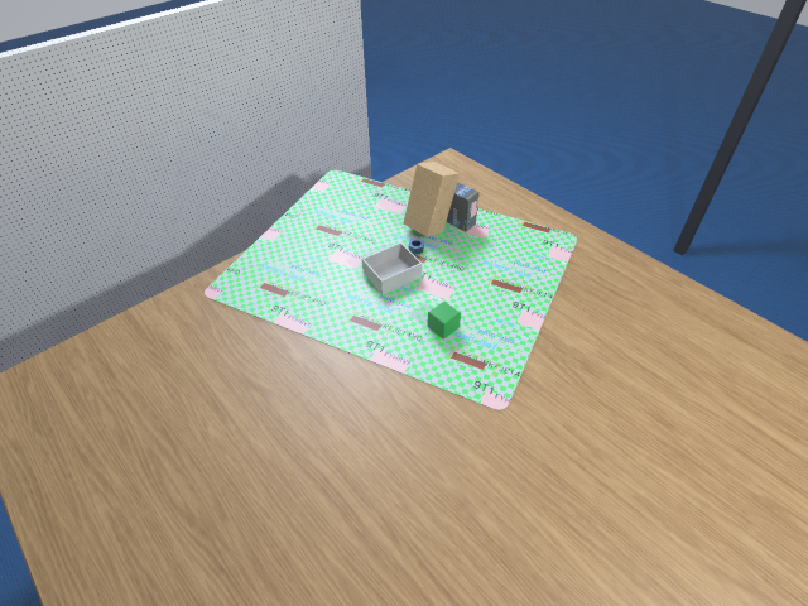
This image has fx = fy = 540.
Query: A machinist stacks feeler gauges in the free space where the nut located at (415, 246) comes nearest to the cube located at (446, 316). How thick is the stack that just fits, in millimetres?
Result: 149
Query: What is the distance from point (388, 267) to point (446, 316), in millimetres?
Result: 171
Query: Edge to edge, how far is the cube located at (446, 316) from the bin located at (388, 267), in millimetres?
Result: 90
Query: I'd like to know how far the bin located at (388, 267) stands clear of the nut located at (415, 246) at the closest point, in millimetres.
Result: 16
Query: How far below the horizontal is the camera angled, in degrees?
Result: 46
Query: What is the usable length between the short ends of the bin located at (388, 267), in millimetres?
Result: 72
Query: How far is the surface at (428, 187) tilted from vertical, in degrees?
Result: 21
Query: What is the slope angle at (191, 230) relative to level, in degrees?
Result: 90
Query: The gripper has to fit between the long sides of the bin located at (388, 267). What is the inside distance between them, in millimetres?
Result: 59
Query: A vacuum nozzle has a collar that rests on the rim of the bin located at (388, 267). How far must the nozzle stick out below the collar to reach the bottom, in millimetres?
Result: 28
